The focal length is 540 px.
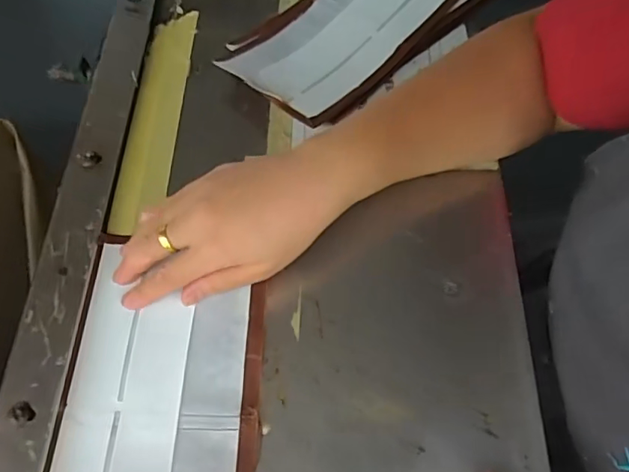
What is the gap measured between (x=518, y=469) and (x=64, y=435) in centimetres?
26.1

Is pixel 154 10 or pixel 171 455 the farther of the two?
pixel 154 10

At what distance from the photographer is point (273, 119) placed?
0.415m

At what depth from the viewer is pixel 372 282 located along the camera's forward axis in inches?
13.91

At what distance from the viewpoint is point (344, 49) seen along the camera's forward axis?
43.3cm

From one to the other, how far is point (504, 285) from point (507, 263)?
1.5 centimetres

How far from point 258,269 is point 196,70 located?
0.686ft

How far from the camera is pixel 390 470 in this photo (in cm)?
30.1

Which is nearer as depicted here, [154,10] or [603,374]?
[603,374]

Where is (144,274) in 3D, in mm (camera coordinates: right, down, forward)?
(-108, 25, 340)

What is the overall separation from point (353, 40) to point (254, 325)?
0.247 metres

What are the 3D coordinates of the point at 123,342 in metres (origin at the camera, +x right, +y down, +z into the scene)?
(-0.121, 0.067, 0.339)

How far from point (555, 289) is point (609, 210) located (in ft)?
0.217

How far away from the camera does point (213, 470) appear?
303 mm

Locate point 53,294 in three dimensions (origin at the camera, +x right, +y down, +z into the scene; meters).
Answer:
(-0.169, 0.038, 0.344)

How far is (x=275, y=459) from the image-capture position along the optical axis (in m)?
0.305

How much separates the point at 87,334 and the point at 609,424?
305mm

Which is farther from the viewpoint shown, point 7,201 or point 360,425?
point 7,201

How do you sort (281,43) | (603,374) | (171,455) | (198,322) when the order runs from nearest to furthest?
1. (603,374)
2. (171,455)
3. (198,322)
4. (281,43)

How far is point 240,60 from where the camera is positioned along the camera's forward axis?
421mm

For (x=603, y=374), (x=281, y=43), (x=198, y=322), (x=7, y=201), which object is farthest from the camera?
(x=7, y=201)

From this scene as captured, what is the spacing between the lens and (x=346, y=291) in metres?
0.351

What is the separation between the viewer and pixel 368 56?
43.4 cm
